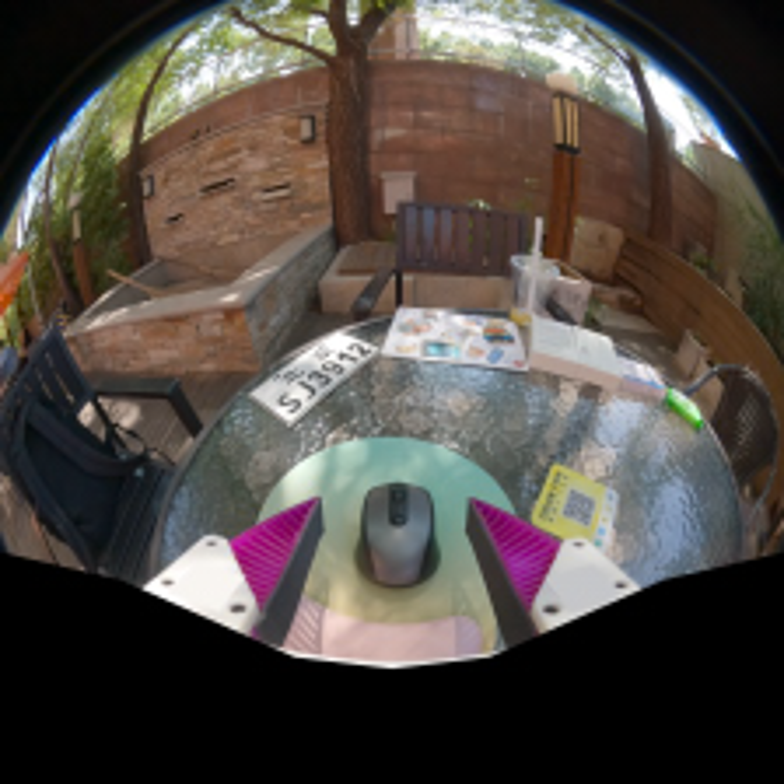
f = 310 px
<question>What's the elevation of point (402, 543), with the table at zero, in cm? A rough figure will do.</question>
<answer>Its height is 4cm.</answer>
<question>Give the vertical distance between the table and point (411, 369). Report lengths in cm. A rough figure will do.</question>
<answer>It's 0cm up.</answer>
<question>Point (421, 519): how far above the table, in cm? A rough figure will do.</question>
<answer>It's 4cm up.</answer>
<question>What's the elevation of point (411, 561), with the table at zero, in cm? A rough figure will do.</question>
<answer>Its height is 4cm.</answer>
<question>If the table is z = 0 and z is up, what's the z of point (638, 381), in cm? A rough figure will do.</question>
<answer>It's 2cm up.</answer>
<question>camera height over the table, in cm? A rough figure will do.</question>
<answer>The camera is at 25cm.</answer>
